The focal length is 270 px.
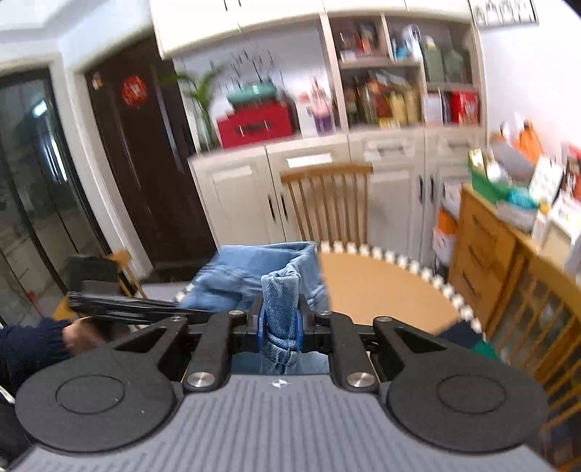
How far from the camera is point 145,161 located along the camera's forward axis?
1.925 m

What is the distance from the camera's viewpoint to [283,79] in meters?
1.325

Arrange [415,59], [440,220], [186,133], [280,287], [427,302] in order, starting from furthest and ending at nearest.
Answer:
[186,133] > [440,220] > [415,59] > [427,302] > [280,287]

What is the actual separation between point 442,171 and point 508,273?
0.762 m

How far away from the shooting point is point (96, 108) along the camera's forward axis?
168.5 centimetres

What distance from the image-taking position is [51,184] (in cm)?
164.0

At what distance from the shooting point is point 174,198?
6.805ft

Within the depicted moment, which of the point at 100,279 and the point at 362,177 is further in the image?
the point at 362,177

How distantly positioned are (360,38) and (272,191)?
971mm

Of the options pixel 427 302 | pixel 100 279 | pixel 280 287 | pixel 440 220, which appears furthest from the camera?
pixel 440 220

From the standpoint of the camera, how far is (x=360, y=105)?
1275 mm

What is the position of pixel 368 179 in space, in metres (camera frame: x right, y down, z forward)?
(0.428, -0.274, 1.246)

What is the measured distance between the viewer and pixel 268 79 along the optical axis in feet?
4.360

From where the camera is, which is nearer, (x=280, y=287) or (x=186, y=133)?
(x=280, y=287)

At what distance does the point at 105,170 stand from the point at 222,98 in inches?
51.93

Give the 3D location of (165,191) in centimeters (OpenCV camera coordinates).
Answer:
(-93.6, -36.7, 205.0)

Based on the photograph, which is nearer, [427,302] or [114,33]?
[427,302]

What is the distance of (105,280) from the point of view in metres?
0.290

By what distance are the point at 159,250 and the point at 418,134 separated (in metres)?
2.289

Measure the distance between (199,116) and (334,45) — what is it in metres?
0.869

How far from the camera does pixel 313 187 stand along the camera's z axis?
134.1 cm

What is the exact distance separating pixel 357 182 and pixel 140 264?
2.088 metres

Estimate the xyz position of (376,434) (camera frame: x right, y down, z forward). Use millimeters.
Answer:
(19, 38, 39)
